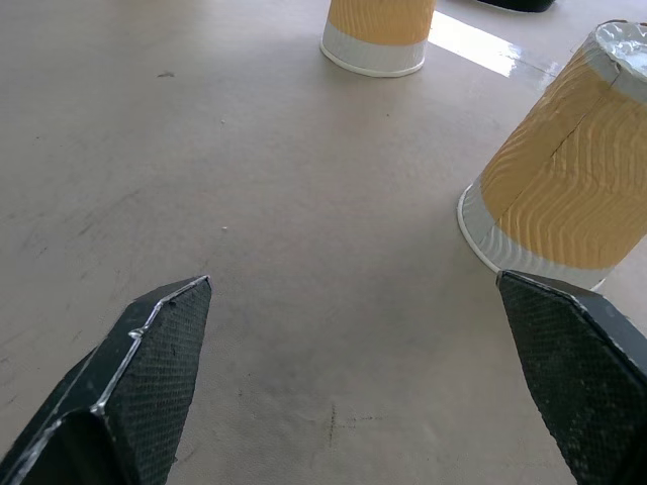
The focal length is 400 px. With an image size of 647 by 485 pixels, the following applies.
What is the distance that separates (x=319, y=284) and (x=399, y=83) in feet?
0.524

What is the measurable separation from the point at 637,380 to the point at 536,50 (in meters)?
0.321

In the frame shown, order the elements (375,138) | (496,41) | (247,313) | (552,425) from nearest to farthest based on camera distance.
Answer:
(552,425)
(247,313)
(375,138)
(496,41)

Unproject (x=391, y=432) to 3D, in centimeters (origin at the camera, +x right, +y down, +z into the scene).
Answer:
(2.3, 5.9, 12.2)

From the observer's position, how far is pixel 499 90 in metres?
0.257

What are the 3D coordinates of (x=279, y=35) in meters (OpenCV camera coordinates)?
(-0.026, -0.140, 0.266)

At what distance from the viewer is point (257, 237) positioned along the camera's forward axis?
0.529 ft

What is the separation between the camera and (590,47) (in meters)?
0.132

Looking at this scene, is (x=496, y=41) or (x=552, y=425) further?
(x=496, y=41)

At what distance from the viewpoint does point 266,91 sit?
22.5cm

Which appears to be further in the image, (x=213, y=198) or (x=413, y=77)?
(x=413, y=77)

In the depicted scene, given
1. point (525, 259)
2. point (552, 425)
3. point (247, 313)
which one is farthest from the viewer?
point (525, 259)

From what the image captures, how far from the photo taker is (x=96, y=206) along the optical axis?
0.161m

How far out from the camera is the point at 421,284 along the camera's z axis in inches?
6.20

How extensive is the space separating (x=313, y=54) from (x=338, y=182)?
119mm

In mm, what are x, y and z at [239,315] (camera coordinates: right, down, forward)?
(-28, 26, 139)

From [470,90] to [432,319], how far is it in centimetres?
17.4

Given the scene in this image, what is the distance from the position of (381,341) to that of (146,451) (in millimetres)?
91

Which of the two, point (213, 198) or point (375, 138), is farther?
point (375, 138)

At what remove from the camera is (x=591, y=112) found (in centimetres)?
13.0

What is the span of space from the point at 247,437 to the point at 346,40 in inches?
8.99

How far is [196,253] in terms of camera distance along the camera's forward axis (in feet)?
0.503

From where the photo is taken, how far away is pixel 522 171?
0.511 feet
